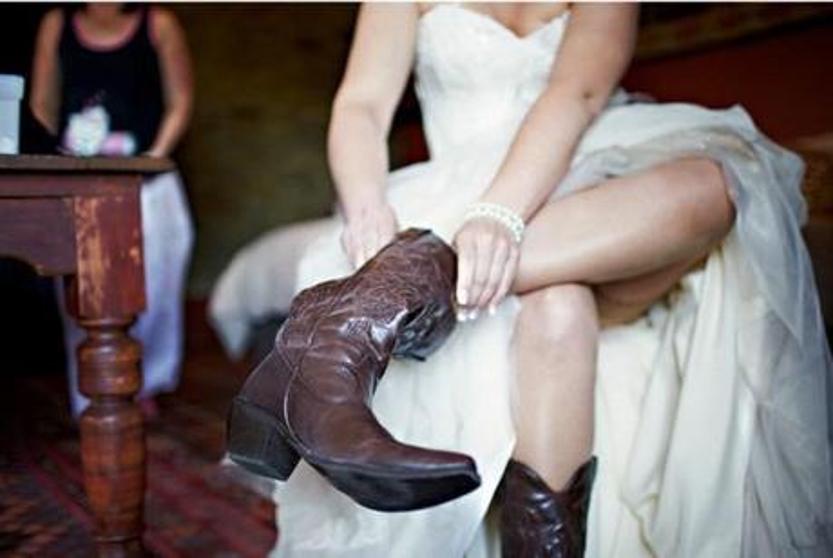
How far apart are the brown cowboy boot seen at column 348, row 379 and the pearl bracelet seen at column 497, row 216 in real space, point to point? Roughly is fine. Reply in plain English.
About 0.3 m.
0.1 m wide hole, the brown cowboy boot seen at column 348, row 379 pass or not
Return a boolean.
false
Ignoring perspective, which is bigger, the pearl bracelet seen at column 497, row 216 or the boot sole seen at column 348, row 479? Reply in plain English.
I'd go with the boot sole.
